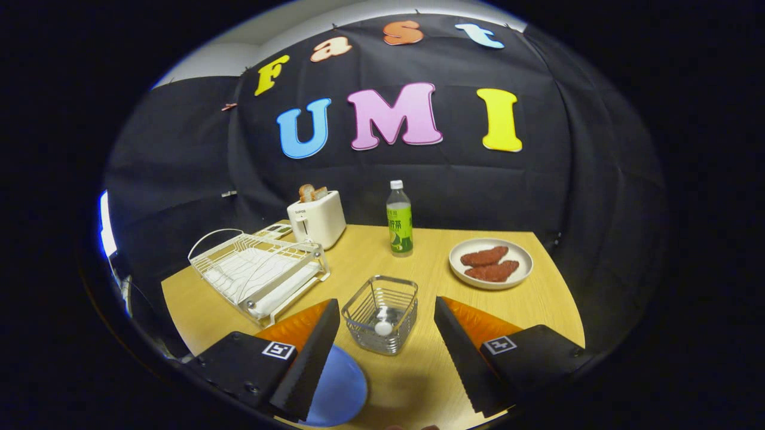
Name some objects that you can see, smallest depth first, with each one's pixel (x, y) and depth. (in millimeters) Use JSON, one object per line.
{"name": "white bowl", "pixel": [516, 252], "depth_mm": 416}
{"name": "white dish rack", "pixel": [260, 274], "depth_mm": 425}
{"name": "green plastic bottle", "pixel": [398, 204], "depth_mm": 461}
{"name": "white toaster", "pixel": [322, 221], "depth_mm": 540}
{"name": "yellow letter", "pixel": [501, 135], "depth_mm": 556}
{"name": "pink letter", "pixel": [413, 104], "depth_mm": 581}
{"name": "blue letter", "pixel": [291, 146], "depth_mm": 752}

